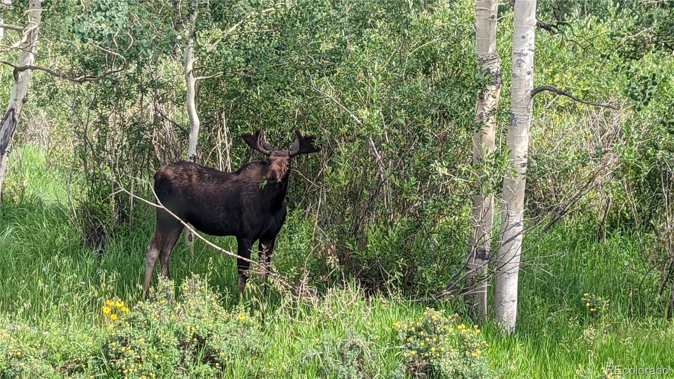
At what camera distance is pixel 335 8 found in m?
17.8

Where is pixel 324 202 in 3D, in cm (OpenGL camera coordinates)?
(-13, -13, -1545)

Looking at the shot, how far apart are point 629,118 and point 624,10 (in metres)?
5.07

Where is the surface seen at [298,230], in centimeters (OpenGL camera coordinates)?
(-44, -47, -1686)

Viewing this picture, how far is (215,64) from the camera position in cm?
1700

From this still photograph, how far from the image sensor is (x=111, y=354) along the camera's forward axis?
1177cm

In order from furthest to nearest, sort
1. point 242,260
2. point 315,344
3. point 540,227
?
point 540,227 → point 242,260 → point 315,344

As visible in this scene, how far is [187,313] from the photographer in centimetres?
1246

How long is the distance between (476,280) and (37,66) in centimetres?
574

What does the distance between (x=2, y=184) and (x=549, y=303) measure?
10.1m

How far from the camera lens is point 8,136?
60.4 ft

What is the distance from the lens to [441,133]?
14352mm

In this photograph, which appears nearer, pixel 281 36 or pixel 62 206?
pixel 281 36

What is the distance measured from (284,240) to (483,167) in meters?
4.92

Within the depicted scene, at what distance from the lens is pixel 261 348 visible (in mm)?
12305

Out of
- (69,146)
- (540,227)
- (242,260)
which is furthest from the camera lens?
(69,146)

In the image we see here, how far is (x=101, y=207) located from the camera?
61.6 ft

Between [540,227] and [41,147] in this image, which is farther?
[41,147]

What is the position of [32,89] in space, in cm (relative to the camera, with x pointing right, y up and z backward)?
(-454, 149, -2202)

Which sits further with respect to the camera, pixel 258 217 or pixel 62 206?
pixel 62 206

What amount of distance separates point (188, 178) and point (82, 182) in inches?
145

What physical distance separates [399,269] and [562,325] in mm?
1675

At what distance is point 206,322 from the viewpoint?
1212cm
